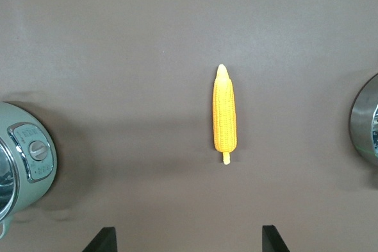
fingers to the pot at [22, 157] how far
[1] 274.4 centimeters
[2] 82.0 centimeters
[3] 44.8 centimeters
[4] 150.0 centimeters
[3] 44.8 centimeters
